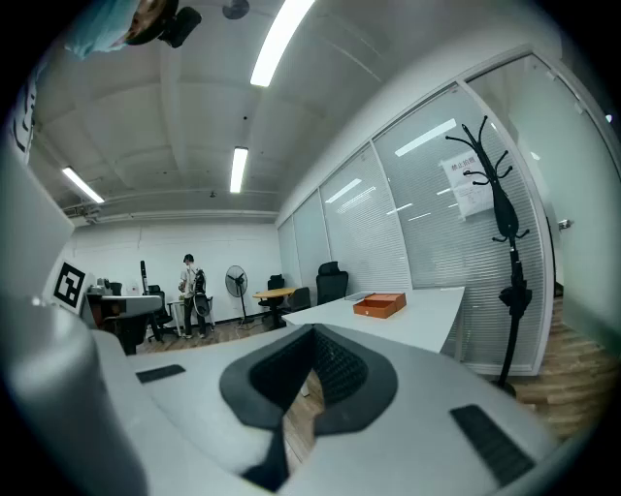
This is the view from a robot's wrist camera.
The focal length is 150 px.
Q: Guess how far the point at (276, 170) is from the lens.
A: 11.4 ft B: 5.6 ft
A: A
Q: Depth estimate for the point at (207, 240), please.
A: 4.2 ft B: 18.7 ft C: 11.4 ft D: 7.0 ft
A: C
Q: Quick one: the point at (363, 127) nearer the lens than the point at (305, 221)?
A: No B: Yes
A: B
Q: Can you see whether the point at (196, 182) or the point at (304, 300) is farther from the camera?
A: the point at (196, 182) B: the point at (304, 300)
A: A
Q: Checking: how far is the point at (201, 341) from my camera right now?
A: 6.9 ft B: 3.2 ft C: 1.5 ft
A: A
Q: What distance is there between the point at (305, 221) and the point at (196, 182)?
A: 3.0 ft B: 5.7 ft C: 10.9 ft
A: C
